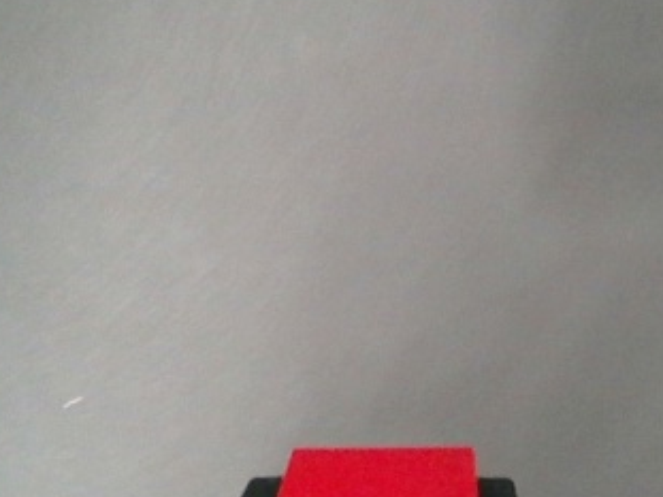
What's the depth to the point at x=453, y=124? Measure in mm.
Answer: 254 millimeters
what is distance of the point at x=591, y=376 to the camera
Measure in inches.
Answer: 11.0 inches
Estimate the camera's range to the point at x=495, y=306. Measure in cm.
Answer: 27.4 centimeters
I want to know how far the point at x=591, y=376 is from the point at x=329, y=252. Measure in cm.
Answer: 10.0 centimeters
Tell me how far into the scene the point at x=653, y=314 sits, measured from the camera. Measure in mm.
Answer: 267 millimeters
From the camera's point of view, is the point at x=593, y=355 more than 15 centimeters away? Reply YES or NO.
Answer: YES
